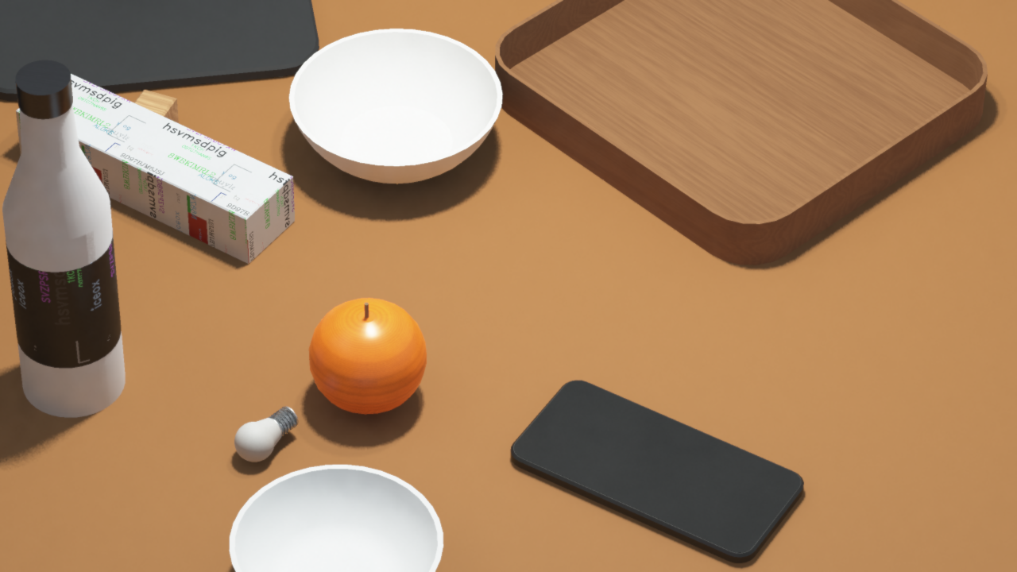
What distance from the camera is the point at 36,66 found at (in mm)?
1964

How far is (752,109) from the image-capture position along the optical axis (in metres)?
2.296

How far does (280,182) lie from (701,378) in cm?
28.6

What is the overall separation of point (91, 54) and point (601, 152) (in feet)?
1.122

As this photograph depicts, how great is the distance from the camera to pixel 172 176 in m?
2.191

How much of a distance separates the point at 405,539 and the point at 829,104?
46.9 centimetres

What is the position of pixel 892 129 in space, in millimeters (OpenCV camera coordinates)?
(243, -99, 2283)

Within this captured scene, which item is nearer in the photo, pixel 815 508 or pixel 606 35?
pixel 815 508

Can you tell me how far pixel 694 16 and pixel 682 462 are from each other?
0.413 m

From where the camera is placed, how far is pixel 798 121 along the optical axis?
228.8 cm

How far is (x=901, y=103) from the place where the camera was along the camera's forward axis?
2.302 meters

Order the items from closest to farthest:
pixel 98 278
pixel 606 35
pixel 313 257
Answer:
pixel 98 278
pixel 313 257
pixel 606 35

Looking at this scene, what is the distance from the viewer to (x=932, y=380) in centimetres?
212.2

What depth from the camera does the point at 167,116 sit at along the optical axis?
2262 mm

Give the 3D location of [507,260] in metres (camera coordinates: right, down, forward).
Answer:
(-0.001, -0.016, 2.195)

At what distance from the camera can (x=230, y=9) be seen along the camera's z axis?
235.5cm

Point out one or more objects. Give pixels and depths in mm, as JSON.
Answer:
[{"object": "phone", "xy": [658, 470], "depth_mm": 2054}, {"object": "bowl", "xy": [396, 104], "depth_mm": 2293}]

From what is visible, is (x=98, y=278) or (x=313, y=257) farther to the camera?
(x=313, y=257)
